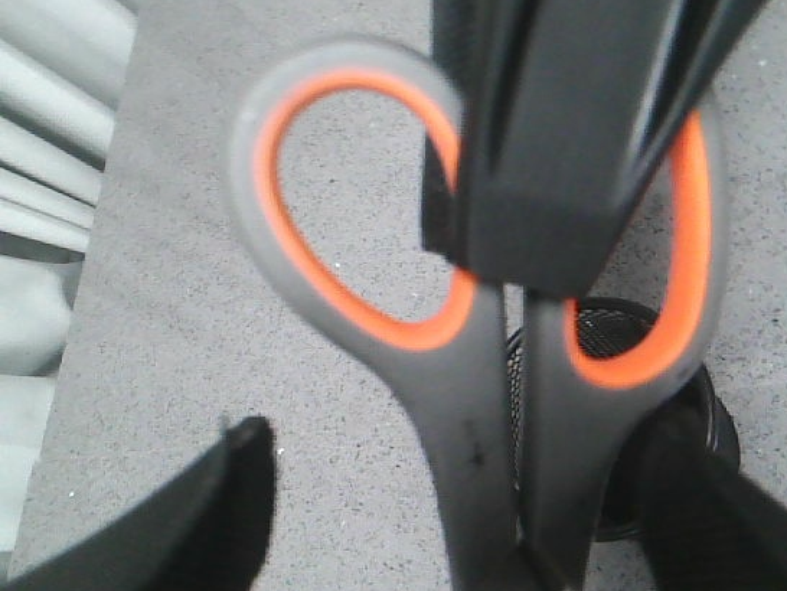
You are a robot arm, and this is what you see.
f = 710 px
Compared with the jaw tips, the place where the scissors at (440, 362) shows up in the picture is higher.
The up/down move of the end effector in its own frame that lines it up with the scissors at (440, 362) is 2.5 centimeters up.
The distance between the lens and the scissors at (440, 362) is 9.8 centimeters.
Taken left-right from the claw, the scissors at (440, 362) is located 0.3 centimeters left.
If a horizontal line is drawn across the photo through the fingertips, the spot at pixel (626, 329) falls above it.
